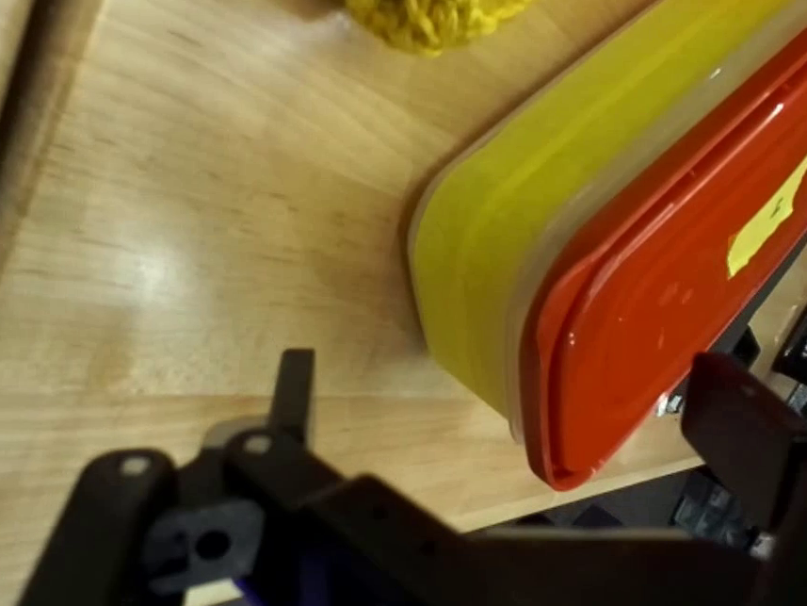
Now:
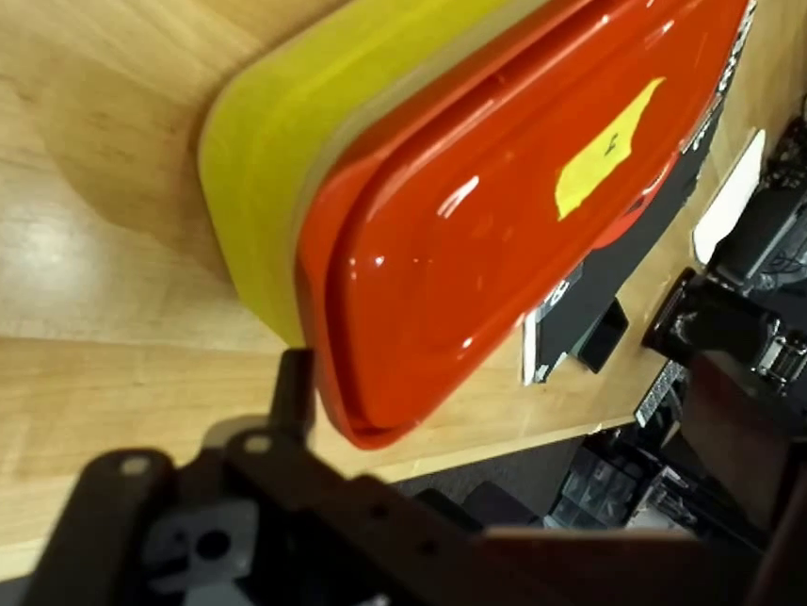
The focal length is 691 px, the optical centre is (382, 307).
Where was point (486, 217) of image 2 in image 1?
[672, 286]
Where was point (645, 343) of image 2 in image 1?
[775, 368]
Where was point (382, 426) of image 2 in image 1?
[573, 469]
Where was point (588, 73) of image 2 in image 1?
[762, 155]
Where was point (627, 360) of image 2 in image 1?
hidden
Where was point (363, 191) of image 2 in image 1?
[586, 281]
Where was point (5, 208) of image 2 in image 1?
[269, 295]
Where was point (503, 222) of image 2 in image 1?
[684, 289]
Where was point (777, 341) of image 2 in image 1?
out of view
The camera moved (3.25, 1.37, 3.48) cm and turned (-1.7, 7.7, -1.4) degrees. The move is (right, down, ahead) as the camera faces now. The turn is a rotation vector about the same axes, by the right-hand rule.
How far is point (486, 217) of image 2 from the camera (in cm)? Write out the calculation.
Same point in image 1: (672, 286)
Lens distortion: small
Corrected for the turn = (672, 286) rotated by (1.7, -7.7, 1.4) degrees = (569, 273)
Shift in x = 569 − 486 = 83 px
Pixels from centre = 569 − 382 = 187 px
Depth = (focal length × move right − pixels from centre × move ahead) ÷ shift = (691 × 3.25 − 187 × 3.48) ÷ 83 = (2245.75 − 650.76) ÷ 83 = 1594.99 ÷ 83 = 19.2 cm
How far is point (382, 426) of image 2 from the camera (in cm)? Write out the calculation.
Same point in image 1: (573, 469)
Lens distortion: small
Corrected for the turn = (573, 469) rotated by (1.7, -7.7, 1.4) degrees = (472, 447)
Shift in x = 472 − 382 = 90 px
Pixels from centre = 472 − 382 = 90 px
Depth = (focal length × move right − pixels from centre × move ahead) ÷ shift = (691 × 3.25 − 90 × 3.48) ÷ 90 = (2245.75 − 313.2) ÷ 90 = 1932.55 ÷ 90 = 21.5 cm
